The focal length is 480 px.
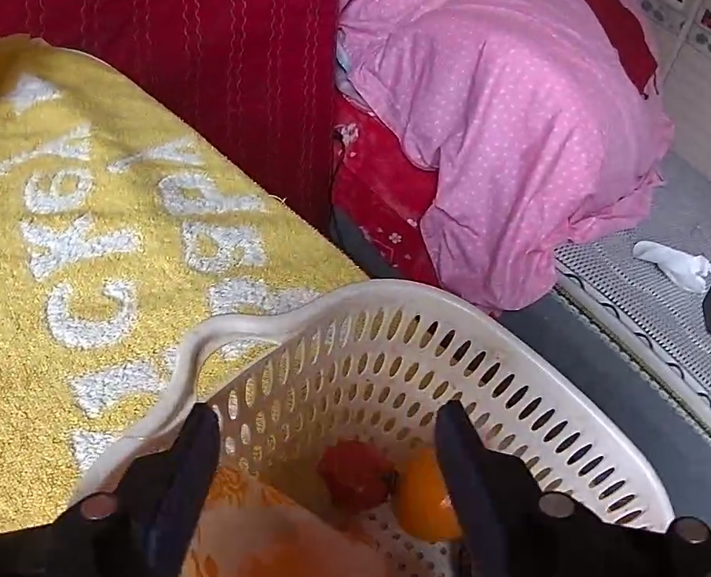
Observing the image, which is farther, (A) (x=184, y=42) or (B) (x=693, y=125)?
(B) (x=693, y=125)

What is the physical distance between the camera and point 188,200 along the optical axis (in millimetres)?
280

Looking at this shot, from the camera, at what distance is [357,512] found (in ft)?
0.575

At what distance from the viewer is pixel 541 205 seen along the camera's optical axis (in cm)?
93.5

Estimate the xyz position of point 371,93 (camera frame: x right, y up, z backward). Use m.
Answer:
(0.046, 0.496, -1.164)

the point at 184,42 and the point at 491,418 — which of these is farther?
the point at 184,42

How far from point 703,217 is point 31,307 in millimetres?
1962

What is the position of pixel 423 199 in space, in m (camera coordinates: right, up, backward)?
(0.158, 0.206, -1.095)

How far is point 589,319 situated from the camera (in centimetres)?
96.5

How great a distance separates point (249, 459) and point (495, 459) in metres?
0.096

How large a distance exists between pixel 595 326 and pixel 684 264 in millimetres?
322

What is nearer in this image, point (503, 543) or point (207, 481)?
point (503, 543)

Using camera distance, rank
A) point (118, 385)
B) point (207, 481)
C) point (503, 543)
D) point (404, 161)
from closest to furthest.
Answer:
point (503, 543) → point (207, 481) → point (118, 385) → point (404, 161)

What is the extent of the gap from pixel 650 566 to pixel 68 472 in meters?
0.188

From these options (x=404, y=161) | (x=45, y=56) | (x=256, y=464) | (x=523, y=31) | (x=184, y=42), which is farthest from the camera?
(x=404, y=161)

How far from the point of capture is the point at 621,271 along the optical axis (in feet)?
3.358

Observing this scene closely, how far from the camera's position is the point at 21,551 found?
6.1 cm

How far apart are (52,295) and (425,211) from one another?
0.931m

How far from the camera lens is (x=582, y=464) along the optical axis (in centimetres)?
16.5

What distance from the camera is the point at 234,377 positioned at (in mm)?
129

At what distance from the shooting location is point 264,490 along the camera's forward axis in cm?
12.1

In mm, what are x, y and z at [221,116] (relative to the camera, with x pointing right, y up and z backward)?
(-280, 364, -946)

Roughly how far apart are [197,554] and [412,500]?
87 millimetres
